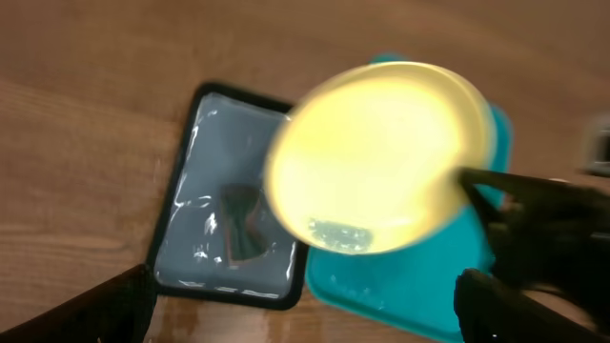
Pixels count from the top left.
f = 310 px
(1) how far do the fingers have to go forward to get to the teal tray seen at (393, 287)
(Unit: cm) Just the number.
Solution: 26.7
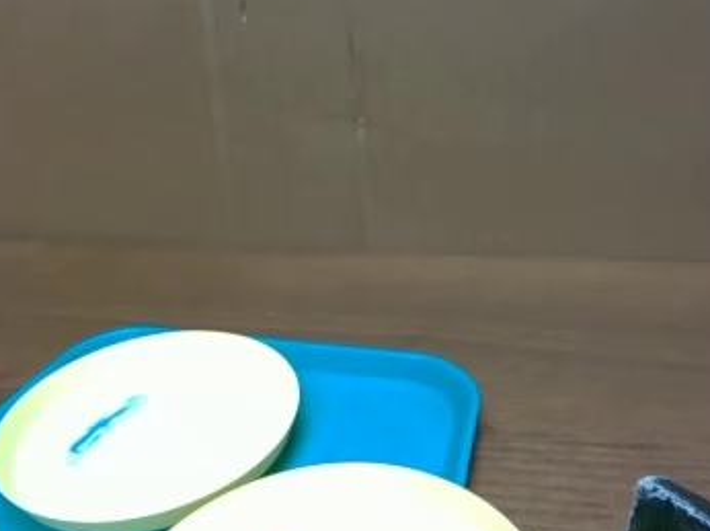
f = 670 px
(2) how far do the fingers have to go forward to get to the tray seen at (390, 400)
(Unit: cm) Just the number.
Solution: 27.8
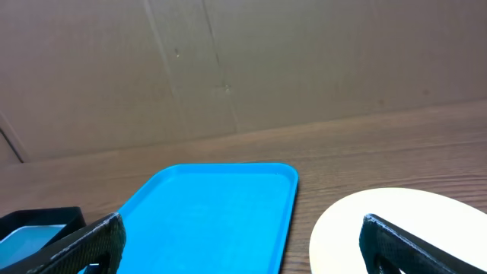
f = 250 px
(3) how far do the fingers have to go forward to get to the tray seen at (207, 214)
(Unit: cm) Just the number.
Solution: 23.0
